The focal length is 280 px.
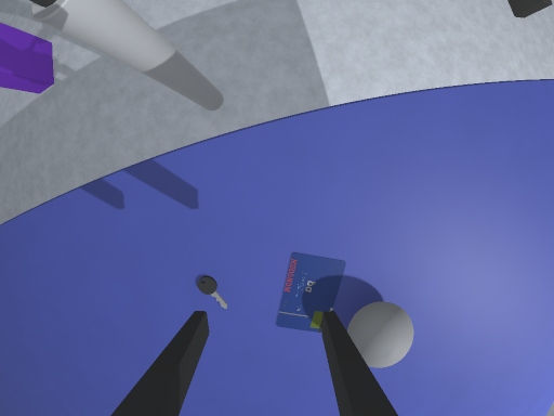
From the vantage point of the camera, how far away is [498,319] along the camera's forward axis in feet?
0.906

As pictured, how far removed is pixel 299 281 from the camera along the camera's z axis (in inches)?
10.52

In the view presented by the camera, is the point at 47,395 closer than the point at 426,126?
No

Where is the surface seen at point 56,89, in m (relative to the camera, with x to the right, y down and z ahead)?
(-1.129, -0.607, 1.032)

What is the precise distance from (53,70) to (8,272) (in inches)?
52.34

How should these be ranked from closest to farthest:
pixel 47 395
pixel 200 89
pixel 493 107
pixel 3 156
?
pixel 493 107
pixel 47 395
pixel 200 89
pixel 3 156

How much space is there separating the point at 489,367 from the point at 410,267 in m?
0.266

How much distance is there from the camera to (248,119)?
105.7 centimetres

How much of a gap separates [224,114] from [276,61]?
11.77 inches

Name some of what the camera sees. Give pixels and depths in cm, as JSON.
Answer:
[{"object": "key", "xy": [211, 289], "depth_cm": 26.9}, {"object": "card", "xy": [310, 291], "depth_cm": 26.9}, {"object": "ball", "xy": [381, 334], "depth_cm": 21.4}]

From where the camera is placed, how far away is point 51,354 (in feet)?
1.015

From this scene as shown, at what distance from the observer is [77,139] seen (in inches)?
42.52

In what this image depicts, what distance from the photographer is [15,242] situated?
0.273 m

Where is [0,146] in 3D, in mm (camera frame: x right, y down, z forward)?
(-1697, -375, 1089)

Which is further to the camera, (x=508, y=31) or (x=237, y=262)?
(x=508, y=31)

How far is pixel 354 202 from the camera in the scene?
0.829 feet

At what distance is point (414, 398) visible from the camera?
0.301 m

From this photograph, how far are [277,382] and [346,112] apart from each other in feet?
1.019
